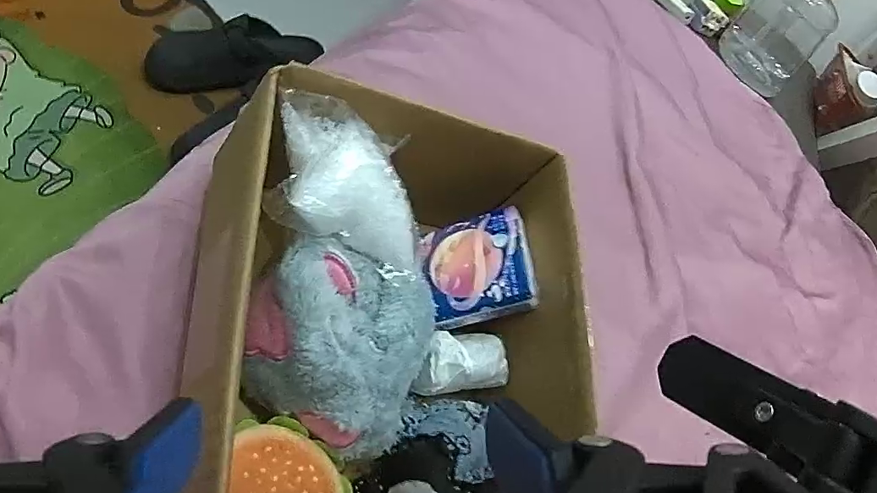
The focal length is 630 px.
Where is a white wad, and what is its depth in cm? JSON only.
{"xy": [467, 364], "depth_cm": 29.1}
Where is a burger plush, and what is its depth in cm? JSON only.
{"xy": [285, 487], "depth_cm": 24.3}
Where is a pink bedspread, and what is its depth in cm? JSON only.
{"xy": [649, 102], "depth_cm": 51.0}
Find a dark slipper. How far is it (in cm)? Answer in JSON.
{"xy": [226, 55], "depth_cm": 92.4}
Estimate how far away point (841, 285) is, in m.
0.509
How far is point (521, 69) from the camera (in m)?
0.474
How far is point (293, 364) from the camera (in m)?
0.244
